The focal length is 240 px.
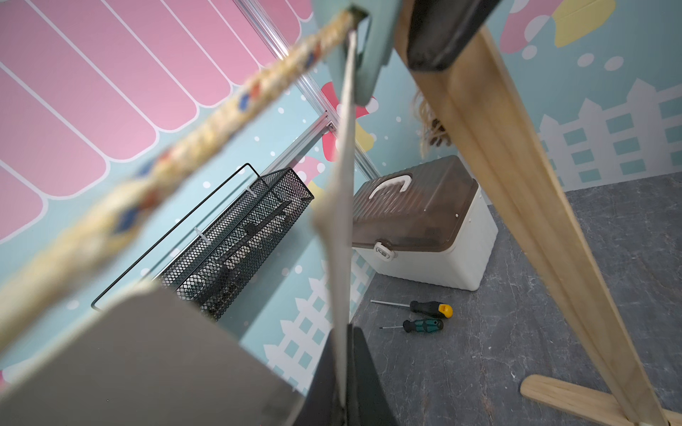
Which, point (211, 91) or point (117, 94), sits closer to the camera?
point (117, 94)

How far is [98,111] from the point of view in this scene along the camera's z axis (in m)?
0.464

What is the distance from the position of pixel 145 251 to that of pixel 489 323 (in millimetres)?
663

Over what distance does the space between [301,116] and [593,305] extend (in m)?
0.730

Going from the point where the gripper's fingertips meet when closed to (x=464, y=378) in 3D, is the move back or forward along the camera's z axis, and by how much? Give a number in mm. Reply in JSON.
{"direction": "forward", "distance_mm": 294}

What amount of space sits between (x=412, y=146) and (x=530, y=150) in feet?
2.045

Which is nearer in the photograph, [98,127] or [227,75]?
[98,127]

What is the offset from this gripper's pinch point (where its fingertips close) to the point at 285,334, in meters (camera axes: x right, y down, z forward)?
(-0.149, 0.252, 0.507)

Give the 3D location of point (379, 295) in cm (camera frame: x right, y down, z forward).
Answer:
(9.8, 23.1, 66.1)

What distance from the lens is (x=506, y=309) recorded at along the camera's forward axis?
1.384 ft

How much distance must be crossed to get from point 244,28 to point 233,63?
11.5 centimetres

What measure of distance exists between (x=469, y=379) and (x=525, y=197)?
0.389 meters

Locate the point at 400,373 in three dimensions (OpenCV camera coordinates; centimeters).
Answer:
(11.0, 30.6, 46.7)

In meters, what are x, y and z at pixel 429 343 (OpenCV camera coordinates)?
(0.168, 0.253, 0.471)

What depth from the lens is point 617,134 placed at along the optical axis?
17.40 inches

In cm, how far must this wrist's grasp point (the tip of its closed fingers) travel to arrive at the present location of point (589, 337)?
20.4

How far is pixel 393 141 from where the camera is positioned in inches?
28.46

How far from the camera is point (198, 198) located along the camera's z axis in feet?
1.773

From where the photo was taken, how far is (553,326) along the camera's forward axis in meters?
0.361

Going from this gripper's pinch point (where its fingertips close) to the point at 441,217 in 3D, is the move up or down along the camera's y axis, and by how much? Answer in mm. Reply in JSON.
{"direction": "up", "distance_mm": 33}

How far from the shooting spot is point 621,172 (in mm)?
477

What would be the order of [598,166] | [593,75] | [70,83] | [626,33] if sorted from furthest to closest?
[598,166] → [70,83] → [593,75] → [626,33]

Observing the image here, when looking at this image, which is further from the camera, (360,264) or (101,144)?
(360,264)

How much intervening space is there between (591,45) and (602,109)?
0.367 ft

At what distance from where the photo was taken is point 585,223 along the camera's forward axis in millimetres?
436

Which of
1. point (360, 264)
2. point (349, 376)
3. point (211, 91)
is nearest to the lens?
point (349, 376)

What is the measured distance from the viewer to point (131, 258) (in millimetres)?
457
